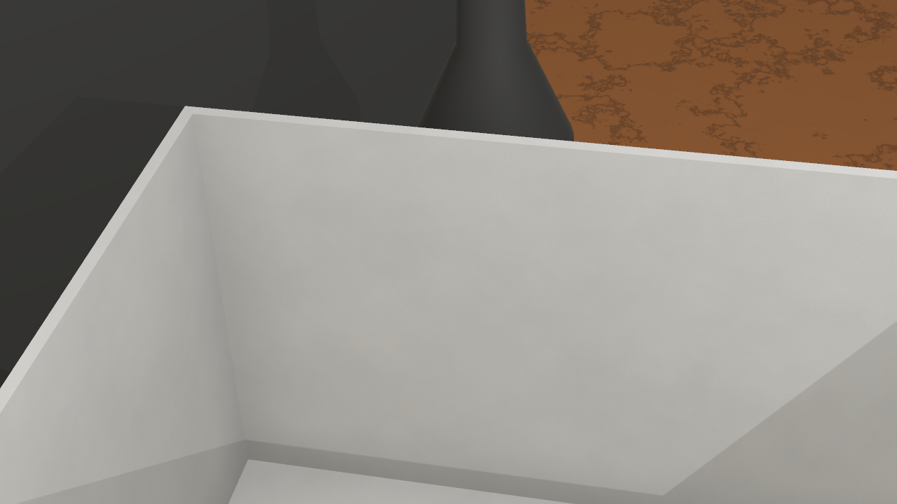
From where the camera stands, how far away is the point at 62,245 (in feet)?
3.591

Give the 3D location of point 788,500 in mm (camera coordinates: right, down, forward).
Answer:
(166, 121, 743)

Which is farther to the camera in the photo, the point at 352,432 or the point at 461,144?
the point at 352,432

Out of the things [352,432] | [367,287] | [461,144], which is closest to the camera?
[461,144]

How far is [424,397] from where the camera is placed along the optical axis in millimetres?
753

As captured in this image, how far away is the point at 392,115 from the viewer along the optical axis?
46.71 inches

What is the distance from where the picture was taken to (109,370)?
24.24 inches

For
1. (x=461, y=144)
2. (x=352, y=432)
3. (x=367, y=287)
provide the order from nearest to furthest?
(x=461, y=144)
(x=367, y=287)
(x=352, y=432)

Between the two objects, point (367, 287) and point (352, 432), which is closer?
point (367, 287)

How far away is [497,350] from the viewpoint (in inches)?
28.48

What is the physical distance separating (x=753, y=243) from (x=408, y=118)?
57.5 cm

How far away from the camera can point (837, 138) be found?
2.494m

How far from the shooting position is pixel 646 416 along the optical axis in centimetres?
72.9

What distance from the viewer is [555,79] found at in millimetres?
2671

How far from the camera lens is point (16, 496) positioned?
21.48 inches

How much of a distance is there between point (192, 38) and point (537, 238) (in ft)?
1.515

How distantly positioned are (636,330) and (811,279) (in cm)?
8.4

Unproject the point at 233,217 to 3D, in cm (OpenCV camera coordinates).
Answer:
(-10.0, -1.6, 70.8)

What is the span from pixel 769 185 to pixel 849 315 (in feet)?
0.252

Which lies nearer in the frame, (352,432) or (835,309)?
(835,309)

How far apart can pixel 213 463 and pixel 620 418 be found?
0.662ft

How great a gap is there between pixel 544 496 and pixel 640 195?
198 mm

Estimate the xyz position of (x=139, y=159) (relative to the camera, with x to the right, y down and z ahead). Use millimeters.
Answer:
(-221, -66, 1089)
